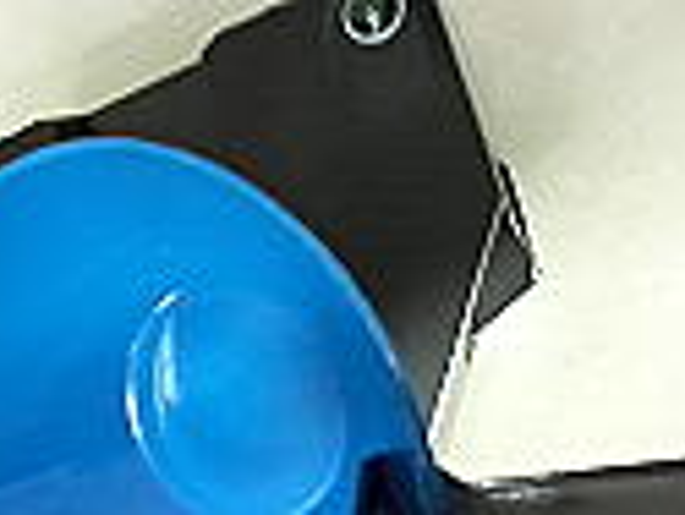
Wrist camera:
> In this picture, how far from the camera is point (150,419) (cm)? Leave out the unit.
18.6
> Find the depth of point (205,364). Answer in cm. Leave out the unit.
18.0
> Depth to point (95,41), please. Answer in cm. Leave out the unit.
78.4
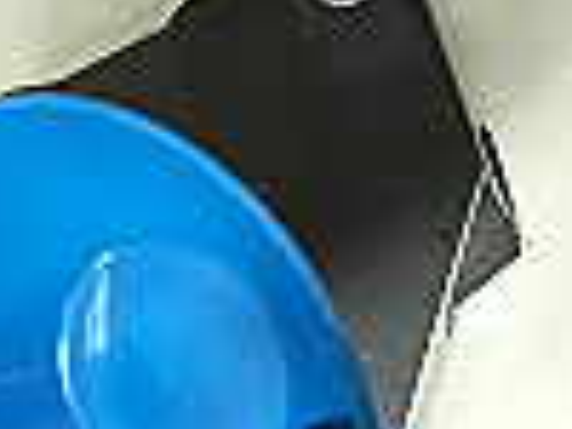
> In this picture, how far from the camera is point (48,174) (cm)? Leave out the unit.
16.2
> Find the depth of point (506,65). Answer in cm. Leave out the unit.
66.4
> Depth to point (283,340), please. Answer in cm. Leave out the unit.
15.7
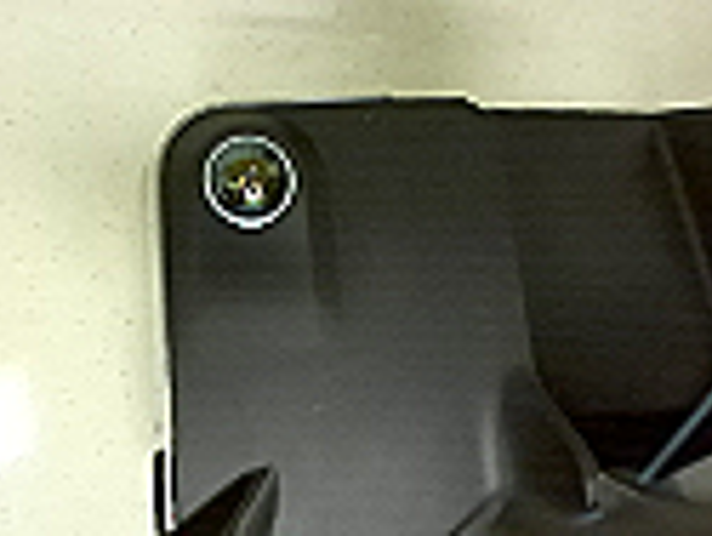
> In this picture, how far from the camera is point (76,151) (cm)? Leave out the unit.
55.6
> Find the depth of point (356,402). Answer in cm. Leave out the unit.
30.5
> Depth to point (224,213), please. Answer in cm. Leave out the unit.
30.3
